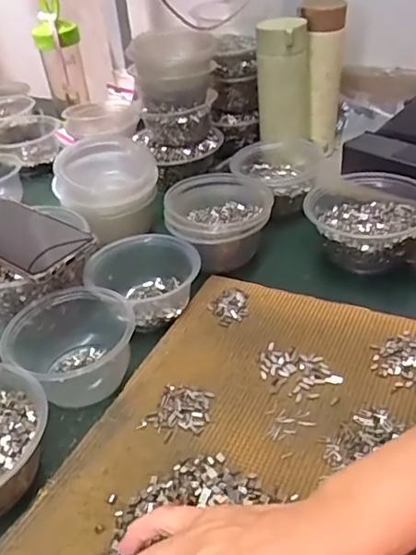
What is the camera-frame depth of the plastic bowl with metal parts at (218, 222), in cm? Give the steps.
Opposite edges: (163, 217), (270, 217)
True span parallel to the image plane ≈ 12.0 cm
Span in the image = 270 − 163 = 107 px
Focal length ≈ 560 px
Distance from the camera = focal length × true span / span in the image = 560 × 12.0 / 107 = 62.8 cm
